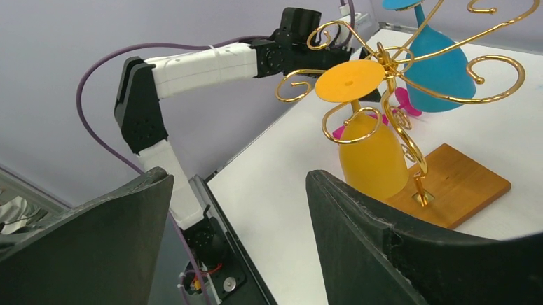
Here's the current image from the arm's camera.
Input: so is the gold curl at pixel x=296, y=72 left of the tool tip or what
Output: No
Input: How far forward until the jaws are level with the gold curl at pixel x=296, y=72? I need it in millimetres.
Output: 350 millimetres
